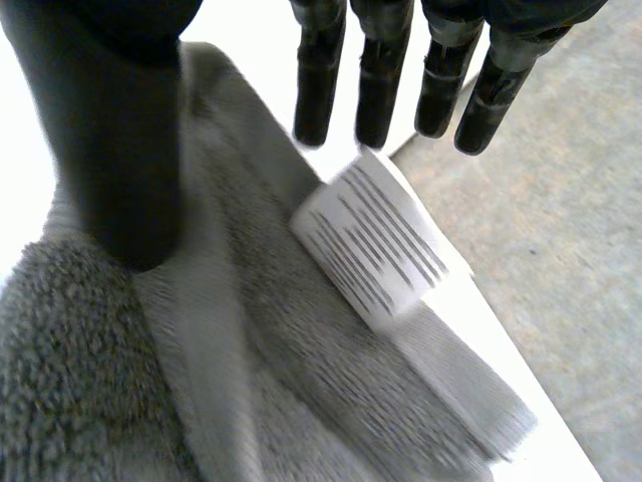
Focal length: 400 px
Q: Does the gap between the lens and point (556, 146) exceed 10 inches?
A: yep
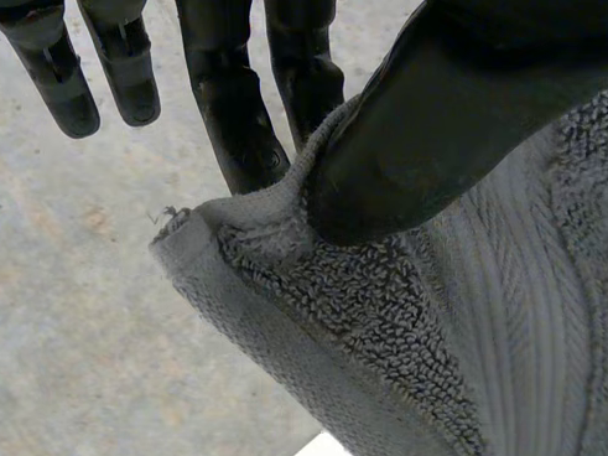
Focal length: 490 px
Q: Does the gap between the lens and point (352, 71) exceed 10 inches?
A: yep
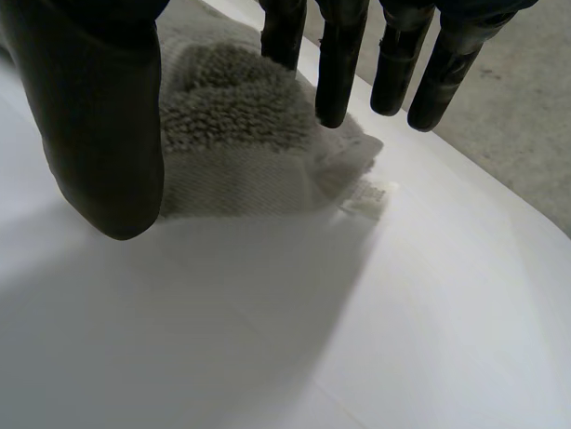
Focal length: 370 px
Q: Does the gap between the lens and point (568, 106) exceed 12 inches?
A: yep
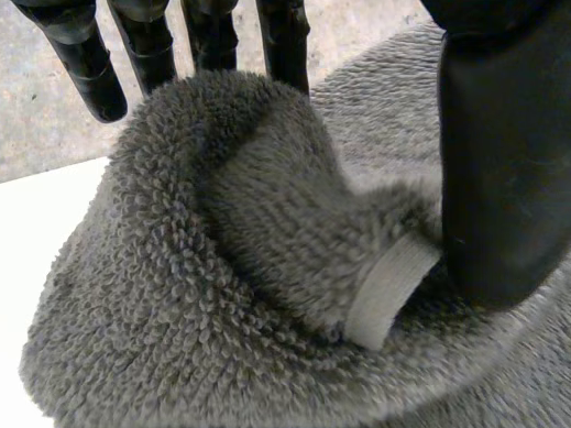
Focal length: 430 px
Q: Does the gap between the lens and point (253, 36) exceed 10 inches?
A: yep
